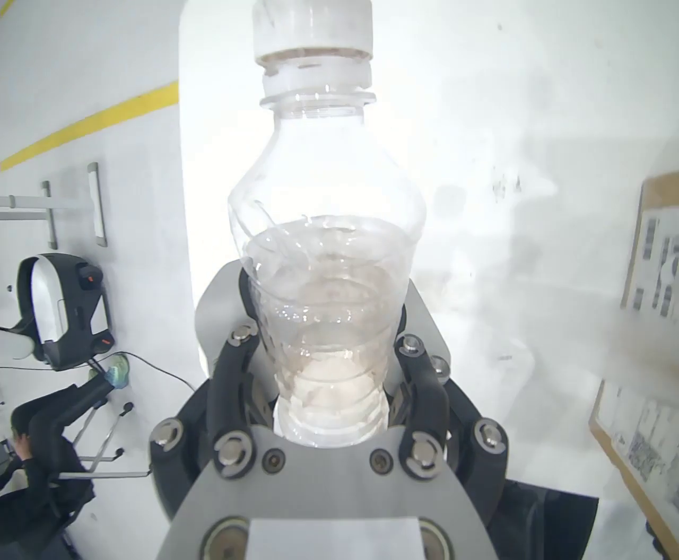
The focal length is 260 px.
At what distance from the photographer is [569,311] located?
224mm

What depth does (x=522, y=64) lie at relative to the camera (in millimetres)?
200

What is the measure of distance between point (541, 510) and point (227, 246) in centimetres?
93.6

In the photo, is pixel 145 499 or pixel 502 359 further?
pixel 145 499

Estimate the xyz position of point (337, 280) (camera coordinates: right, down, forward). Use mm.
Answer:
(2, -1, 76)

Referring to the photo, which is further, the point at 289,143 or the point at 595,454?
the point at 595,454

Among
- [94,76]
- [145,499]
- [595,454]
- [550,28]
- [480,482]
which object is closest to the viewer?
[480,482]

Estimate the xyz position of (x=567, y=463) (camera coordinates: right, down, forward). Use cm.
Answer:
(25.4, 19.4, 24.5)

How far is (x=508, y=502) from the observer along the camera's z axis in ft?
1.94

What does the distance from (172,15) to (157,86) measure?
31.1 cm

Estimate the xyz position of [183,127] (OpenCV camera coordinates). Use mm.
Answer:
(-209, -220, 347)

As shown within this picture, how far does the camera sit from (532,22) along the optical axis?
0.19 m

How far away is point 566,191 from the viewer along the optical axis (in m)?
0.21

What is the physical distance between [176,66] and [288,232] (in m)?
1.53

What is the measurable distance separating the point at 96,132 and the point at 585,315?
6.872 feet

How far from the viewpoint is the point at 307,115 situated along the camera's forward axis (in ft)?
0.23

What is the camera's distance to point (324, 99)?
0.07 metres

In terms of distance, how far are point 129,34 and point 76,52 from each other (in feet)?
1.76

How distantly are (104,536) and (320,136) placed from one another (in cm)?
457.0

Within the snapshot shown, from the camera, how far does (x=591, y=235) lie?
20.6cm

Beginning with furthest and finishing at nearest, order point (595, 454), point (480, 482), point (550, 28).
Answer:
point (595, 454)
point (550, 28)
point (480, 482)

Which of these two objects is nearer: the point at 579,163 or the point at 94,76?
the point at 579,163

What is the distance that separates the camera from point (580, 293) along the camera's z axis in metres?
0.22
